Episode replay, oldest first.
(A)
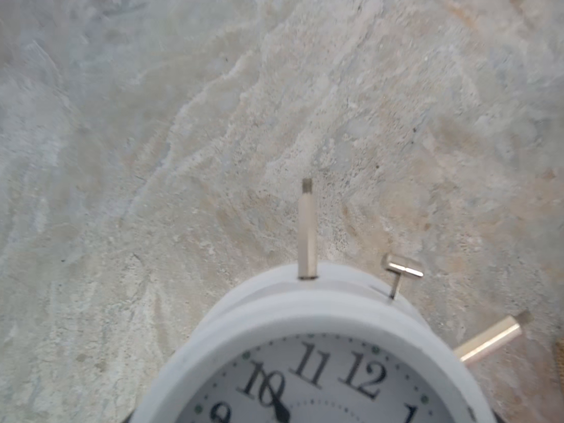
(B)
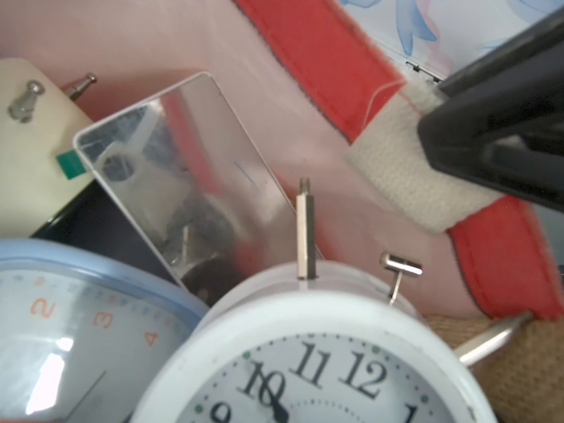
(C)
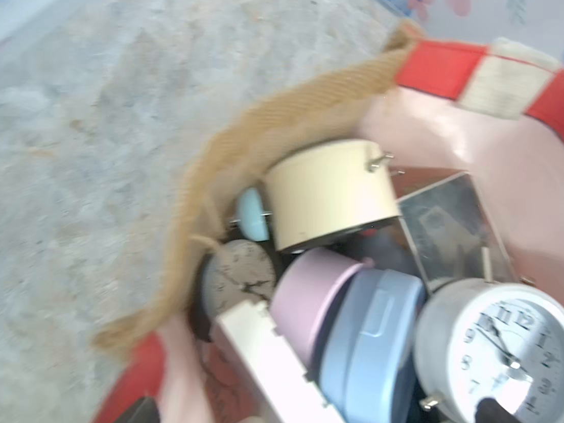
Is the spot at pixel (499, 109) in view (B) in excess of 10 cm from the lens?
no
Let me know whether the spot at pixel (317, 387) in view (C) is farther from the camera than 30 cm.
no
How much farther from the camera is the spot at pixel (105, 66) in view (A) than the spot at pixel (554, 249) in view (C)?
6.7 cm
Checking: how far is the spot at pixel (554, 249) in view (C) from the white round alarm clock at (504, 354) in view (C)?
roughly 6.7 cm
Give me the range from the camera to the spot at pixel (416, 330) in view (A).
roughly 6.7 cm
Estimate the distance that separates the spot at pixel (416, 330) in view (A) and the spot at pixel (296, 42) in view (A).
roughly 22.1 cm
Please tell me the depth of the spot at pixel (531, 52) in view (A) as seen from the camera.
roughly 22.5 cm
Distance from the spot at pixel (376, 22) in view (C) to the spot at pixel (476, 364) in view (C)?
roughly 40.6 cm
